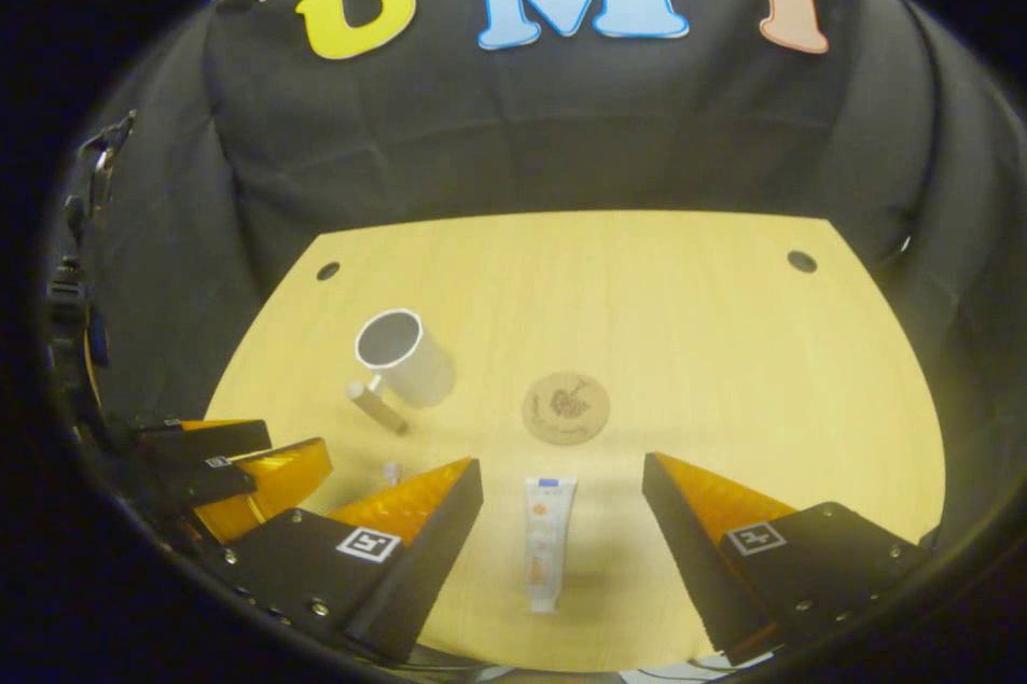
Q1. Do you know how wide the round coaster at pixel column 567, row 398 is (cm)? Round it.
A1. 9 cm

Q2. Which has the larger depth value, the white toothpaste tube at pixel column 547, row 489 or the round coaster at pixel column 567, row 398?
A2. The round coaster

